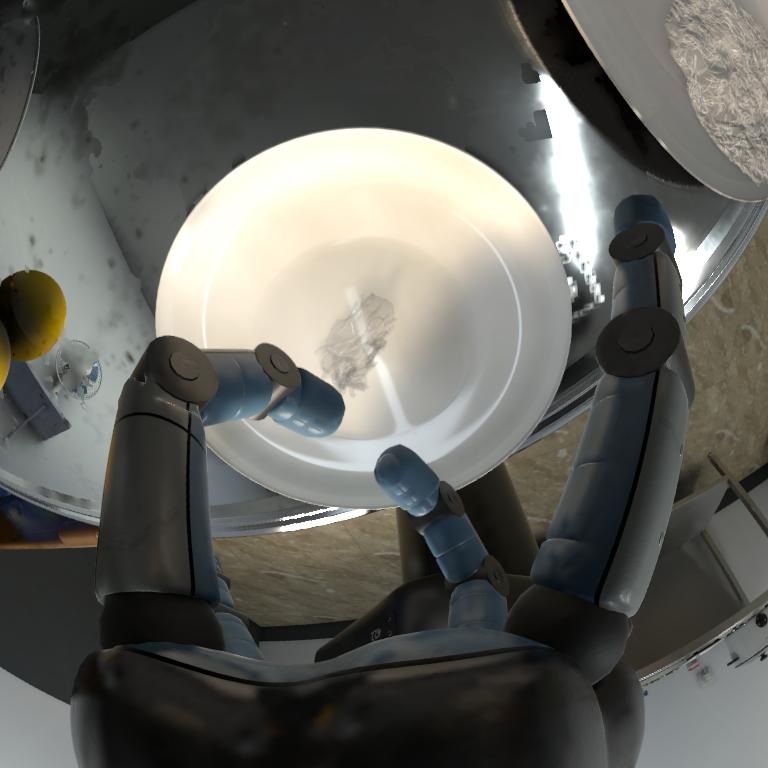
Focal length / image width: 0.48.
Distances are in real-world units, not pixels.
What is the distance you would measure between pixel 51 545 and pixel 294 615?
1846 mm

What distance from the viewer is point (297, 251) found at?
148mm

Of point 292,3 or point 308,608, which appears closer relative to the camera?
point 292,3

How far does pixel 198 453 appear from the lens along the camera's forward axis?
58mm

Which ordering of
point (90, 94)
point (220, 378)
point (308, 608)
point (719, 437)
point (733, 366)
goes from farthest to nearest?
point (308, 608) → point (719, 437) → point (733, 366) → point (90, 94) → point (220, 378)

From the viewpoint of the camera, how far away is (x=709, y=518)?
142.1cm

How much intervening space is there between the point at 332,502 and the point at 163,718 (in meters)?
0.196

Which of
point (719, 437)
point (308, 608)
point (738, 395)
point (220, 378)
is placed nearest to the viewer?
point (220, 378)

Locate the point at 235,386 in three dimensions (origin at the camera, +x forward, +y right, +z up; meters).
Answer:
(0.080, -0.034, -0.001)

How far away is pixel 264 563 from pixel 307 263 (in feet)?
5.828

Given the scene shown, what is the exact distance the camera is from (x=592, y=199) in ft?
0.473

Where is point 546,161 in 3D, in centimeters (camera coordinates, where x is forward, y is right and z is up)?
(13.6, 7.4, 10.1)

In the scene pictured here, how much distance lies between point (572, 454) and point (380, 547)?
2.943 feet

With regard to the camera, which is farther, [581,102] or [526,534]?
[526,534]

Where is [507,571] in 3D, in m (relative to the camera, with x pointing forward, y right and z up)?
(0.313, 0.119, -0.181)

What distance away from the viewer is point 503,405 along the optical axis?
191mm

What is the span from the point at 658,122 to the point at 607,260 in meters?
0.078

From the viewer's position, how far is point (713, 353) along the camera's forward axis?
108.0 centimetres

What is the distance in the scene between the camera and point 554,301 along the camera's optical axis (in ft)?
0.506

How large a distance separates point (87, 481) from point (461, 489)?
0.381m

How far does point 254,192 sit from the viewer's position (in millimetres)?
126

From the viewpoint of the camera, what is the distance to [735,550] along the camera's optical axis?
1.329 m

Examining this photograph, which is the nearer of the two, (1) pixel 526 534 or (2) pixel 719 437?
(1) pixel 526 534
